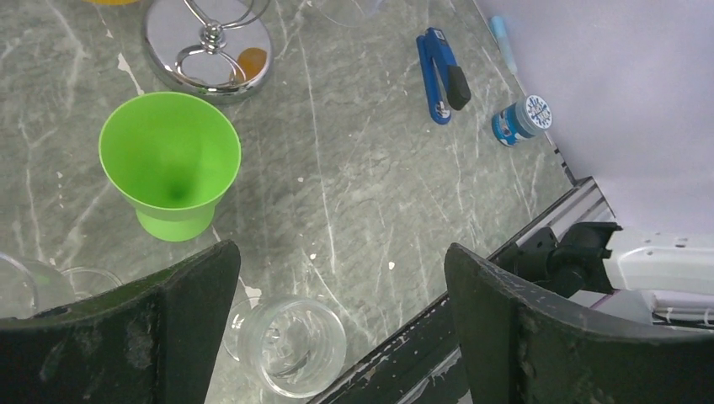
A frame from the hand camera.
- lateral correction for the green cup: left
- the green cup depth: 0.28 metres
